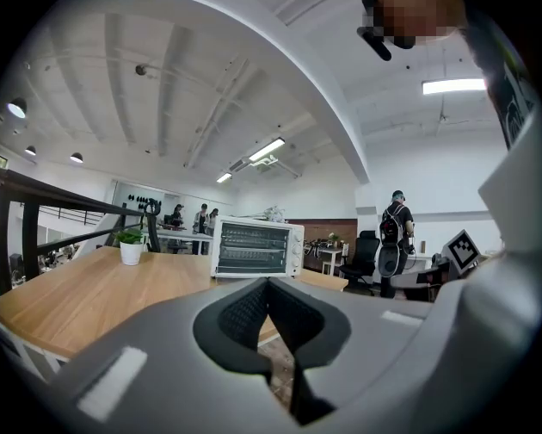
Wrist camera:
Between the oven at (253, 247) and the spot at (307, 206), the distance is 342 centimeters.
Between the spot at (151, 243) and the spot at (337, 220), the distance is 348 centimeters.
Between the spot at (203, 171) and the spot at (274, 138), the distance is 399 centimeters.
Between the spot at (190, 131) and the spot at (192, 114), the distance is 76 centimeters.
